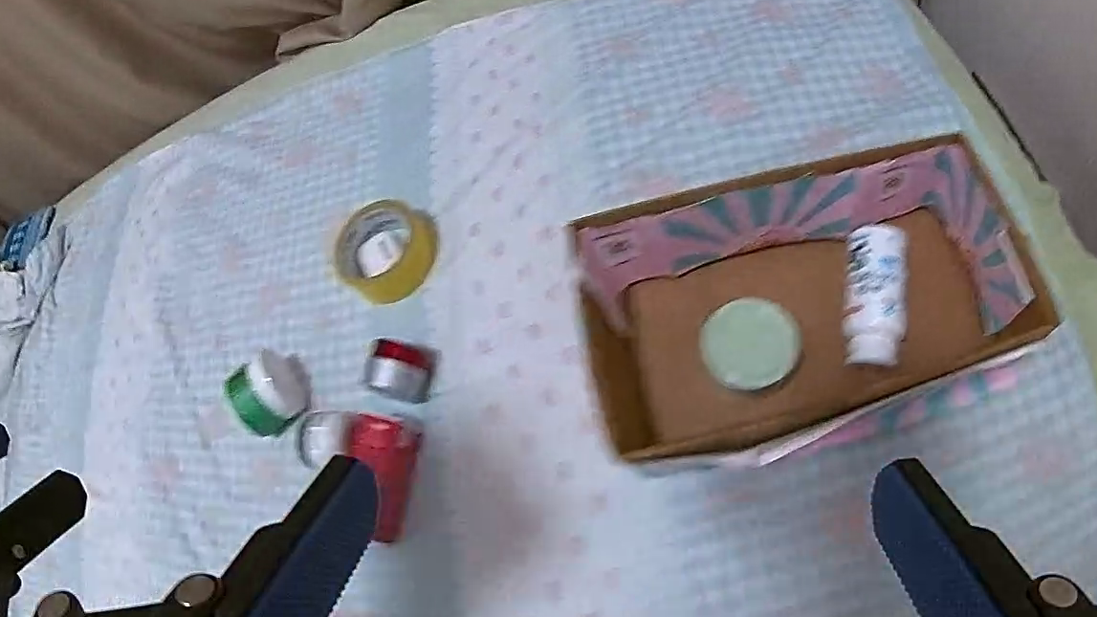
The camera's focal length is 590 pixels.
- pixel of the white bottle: (876,294)
